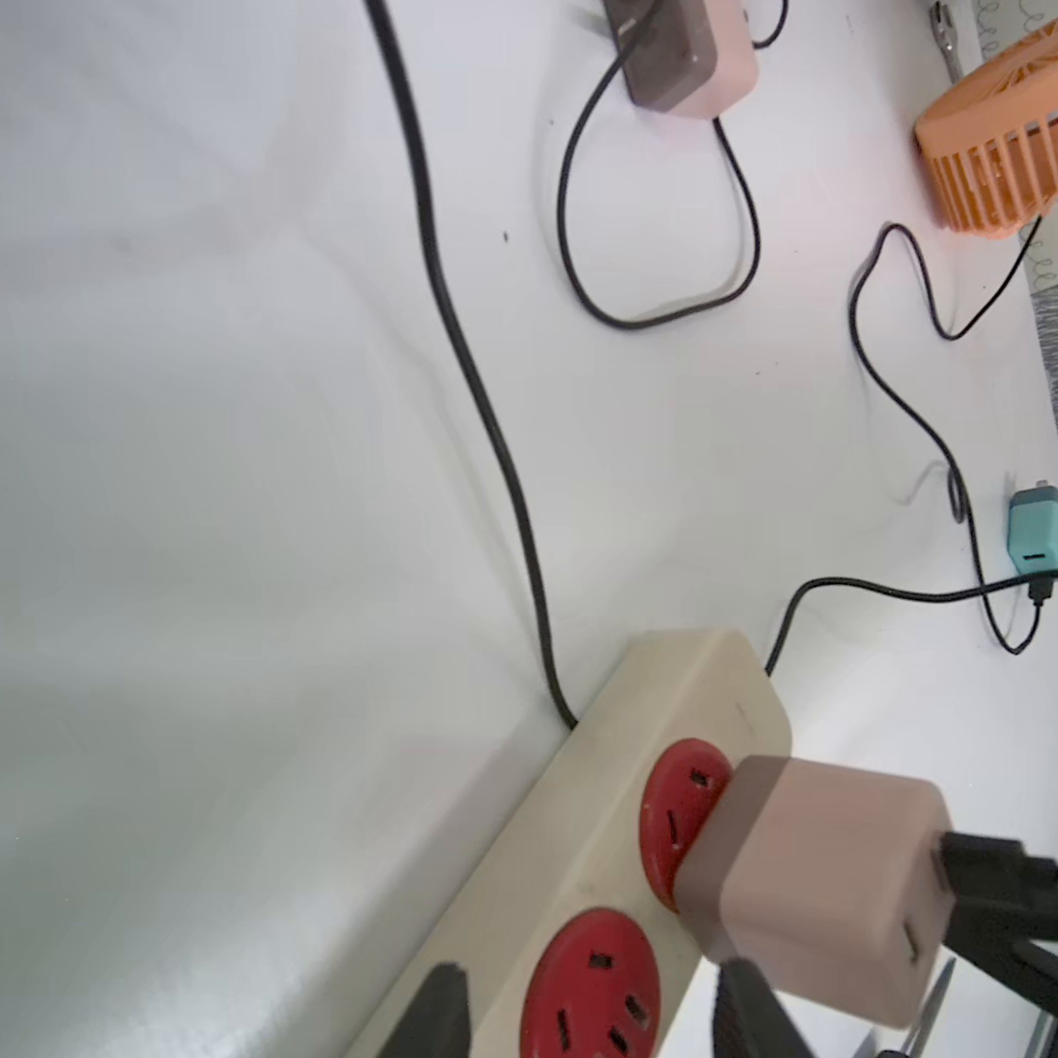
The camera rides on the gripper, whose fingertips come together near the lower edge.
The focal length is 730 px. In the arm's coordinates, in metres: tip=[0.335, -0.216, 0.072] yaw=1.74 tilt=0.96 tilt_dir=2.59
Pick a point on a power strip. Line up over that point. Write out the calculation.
Power strip: at (688, 685)
Where the gripper would land: (371, 918)
Error right in the picture ≈ 0.060 m
Error up in the picture ≈ 0.043 m
Picture right, in the arm's axes = (cos(yaw), sin(yaw)) = (cos(1.74), sin(1.74)) = (-0.168, 0.986)
Picture up, in the arm's axes = (-sin(yaw), cos(yaw)) = (-0.986, -0.168)
Move = error right · picture right + error up · picture up = 0.060 · (-0.168, 0.986) + 0.043 · (-0.986, -0.168) = (-0.052, 0.052) m
Target = tip + move = (0.335, -0.216) + (-0.052, 0.052) = (0.283, -0.164) m
Distance to move = √((-0.052)² + 0.052²) = 0.074 m
Lined up before moving (within 0.02 m)? 0.074 ≥ 0.02, so no
